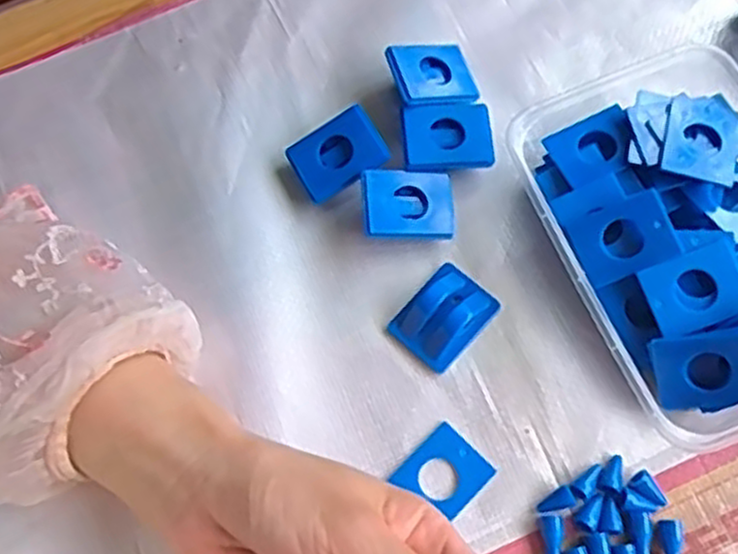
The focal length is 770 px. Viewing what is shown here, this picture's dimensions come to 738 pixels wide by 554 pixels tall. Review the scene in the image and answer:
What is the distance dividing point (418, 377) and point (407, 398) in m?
0.011

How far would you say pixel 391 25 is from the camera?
1.370ft

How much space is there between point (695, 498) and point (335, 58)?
27.7 centimetres

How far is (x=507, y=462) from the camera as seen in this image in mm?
337

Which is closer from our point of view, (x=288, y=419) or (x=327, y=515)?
(x=327, y=515)

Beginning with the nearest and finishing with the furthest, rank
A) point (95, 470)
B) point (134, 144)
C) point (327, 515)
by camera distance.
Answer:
point (327, 515) < point (95, 470) < point (134, 144)

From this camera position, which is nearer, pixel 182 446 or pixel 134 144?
pixel 182 446

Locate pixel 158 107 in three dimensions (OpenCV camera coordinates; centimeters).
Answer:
(-11.2, -9.0, 40.5)

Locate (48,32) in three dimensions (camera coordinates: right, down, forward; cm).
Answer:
(-18.0, -13.7, 43.0)

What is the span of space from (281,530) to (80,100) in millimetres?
266

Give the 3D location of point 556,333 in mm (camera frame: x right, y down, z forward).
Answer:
(87, 26, 355)

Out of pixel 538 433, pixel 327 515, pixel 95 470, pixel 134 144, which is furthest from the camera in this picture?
pixel 134 144

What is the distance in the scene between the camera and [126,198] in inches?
15.28

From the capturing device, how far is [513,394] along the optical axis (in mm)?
346

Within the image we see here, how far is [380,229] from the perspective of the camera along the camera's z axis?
14.14 inches

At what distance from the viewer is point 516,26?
0.413 meters

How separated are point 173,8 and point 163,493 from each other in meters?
0.272

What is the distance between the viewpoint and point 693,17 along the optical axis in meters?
0.409

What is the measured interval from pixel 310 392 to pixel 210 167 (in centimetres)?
12.7

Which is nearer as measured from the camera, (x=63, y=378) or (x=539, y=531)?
(x=63, y=378)

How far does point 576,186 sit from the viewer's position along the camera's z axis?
0.350 meters

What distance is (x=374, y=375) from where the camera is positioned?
1.163ft

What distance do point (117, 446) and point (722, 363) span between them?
24.7 centimetres
